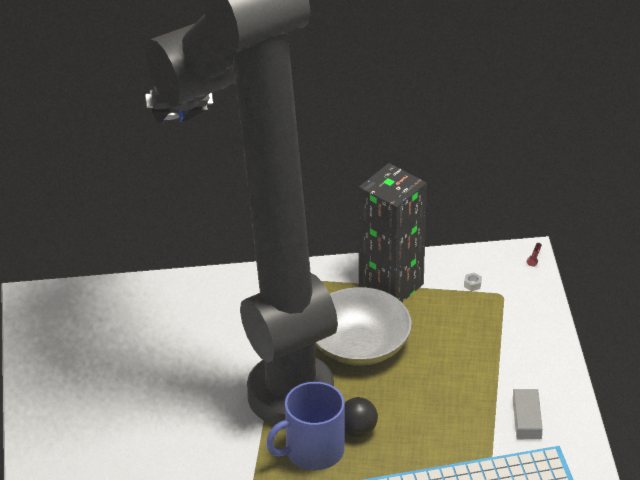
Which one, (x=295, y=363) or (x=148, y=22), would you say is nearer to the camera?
(x=295, y=363)

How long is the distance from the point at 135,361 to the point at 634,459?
1.203 m

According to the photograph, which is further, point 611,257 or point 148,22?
point 148,22

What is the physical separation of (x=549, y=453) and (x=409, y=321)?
31.2cm

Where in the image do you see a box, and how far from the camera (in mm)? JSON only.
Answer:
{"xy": [392, 232], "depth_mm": 3291}

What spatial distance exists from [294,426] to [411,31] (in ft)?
7.119

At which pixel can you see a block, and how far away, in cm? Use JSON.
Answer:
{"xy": [527, 414], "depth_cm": 319.1}

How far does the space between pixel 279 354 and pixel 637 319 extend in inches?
57.67

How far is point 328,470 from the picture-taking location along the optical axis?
10.314 feet

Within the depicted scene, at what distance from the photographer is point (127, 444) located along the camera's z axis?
10.453 ft

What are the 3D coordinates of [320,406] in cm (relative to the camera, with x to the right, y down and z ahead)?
(0.1, 23.8, 317.2)

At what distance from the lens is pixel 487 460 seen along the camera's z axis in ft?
10.289

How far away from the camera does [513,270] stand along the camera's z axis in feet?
11.332

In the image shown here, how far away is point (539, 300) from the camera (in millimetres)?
3403

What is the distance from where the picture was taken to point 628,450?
4.138 metres

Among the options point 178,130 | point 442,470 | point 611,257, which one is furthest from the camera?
point 178,130

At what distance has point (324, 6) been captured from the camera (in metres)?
5.200

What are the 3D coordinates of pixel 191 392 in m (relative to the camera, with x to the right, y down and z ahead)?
(-0.189, 0.225, 3.263)

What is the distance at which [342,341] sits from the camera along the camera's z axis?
333.3 cm
